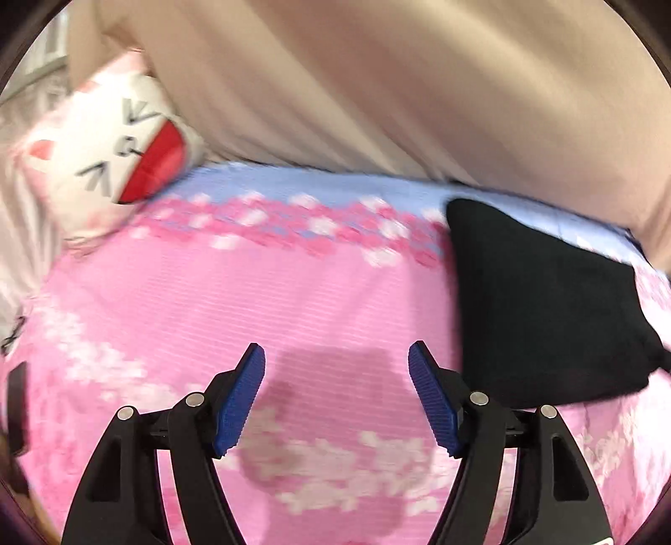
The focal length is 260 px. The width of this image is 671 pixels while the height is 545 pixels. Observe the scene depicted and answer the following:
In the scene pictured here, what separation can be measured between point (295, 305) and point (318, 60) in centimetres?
31.1

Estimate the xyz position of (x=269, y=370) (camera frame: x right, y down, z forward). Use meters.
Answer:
(-0.055, 0.074, 0.198)

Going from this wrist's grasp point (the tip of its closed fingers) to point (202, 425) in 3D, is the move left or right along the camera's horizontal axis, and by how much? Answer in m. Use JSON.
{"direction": "left", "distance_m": 0.042}

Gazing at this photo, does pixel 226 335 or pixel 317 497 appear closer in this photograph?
pixel 317 497

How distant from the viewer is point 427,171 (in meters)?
0.374

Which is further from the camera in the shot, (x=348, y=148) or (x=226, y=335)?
(x=348, y=148)

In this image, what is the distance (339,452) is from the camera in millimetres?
153

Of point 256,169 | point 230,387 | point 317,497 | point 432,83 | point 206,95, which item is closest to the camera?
point 230,387

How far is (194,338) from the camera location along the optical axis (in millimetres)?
214

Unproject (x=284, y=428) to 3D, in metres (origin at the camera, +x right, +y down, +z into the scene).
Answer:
(-0.039, 0.109, 0.165)

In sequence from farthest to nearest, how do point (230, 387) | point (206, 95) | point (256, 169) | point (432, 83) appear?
point (256, 169), point (206, 95), point (432, 83), point (230, 387)

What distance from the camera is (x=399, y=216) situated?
13.55 inches

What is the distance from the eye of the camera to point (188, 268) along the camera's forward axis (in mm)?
278

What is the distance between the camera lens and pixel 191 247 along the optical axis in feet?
1.000

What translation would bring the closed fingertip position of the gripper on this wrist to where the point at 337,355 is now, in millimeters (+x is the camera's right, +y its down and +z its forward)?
(0, 28, 78)

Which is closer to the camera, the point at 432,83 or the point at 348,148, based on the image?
the point at 432,83

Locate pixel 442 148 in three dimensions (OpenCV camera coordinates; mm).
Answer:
(152, -191, 317)

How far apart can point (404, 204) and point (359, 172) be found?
0.107m

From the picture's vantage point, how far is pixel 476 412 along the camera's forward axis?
0.214ft

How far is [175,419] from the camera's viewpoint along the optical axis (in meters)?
0.059

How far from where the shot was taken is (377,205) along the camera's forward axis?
36.1cm

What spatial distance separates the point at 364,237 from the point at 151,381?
0.934ft

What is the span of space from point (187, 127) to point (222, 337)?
429 mm

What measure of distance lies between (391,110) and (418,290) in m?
0.240

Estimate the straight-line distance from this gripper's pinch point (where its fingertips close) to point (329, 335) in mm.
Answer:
92

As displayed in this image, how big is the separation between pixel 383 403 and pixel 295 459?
0.078 m

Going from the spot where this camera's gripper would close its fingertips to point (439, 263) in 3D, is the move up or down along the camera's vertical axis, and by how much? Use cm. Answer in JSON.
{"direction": "up", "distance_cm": 5.4}
